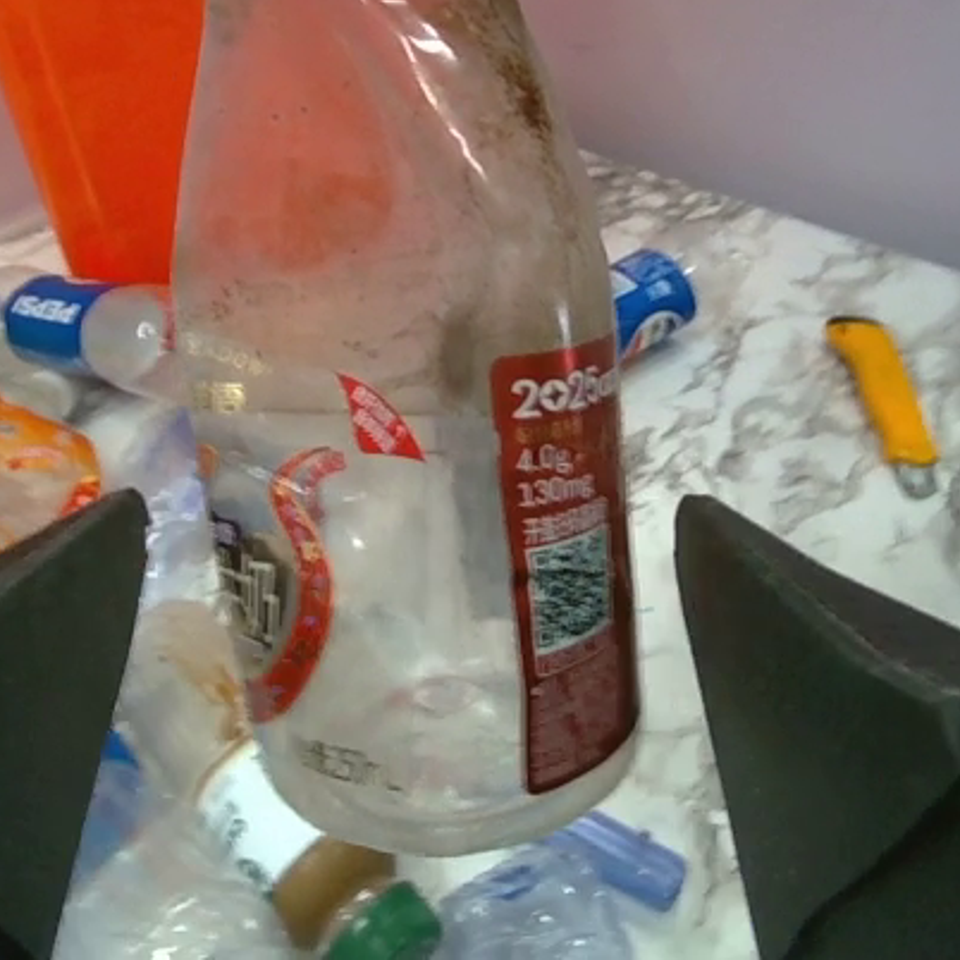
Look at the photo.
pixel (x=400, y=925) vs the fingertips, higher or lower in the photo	lower
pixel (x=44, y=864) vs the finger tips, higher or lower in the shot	lower
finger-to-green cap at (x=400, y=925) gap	8.7 in
